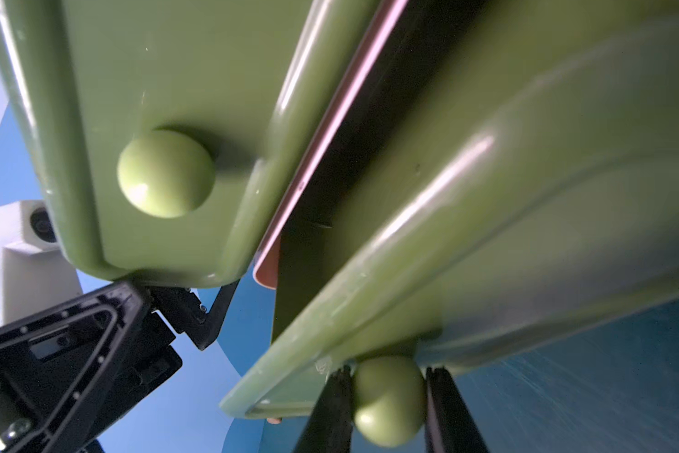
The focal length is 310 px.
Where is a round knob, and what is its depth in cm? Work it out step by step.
Location: (164, 166)
Opposite edges: (145, 212), (184, 135)
Apparent size = √((184 − 145)² + (212 − 135)²) = 86 px
Real size ≈ 2.2 cm
Depth = focal length × real size / apparent size = 310 × 2.2 / 86 = 7.9 cm
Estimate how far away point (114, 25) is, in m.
0.063
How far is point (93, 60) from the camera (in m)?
0.068
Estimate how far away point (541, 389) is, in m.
0.171
